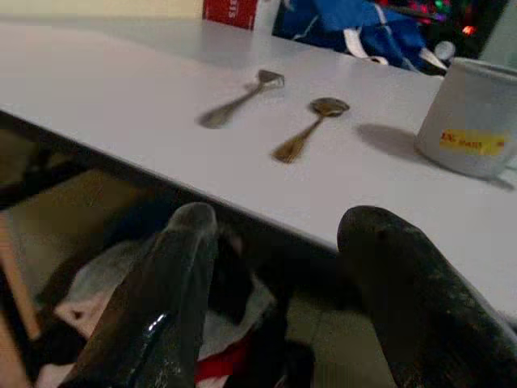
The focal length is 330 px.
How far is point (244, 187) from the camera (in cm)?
20.9
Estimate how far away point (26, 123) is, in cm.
23.4
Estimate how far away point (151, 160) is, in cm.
21.6
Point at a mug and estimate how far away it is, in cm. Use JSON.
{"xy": [474, 118], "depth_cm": 24.2}
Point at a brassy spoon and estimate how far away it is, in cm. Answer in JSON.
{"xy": [308, 130], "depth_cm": 29.8}
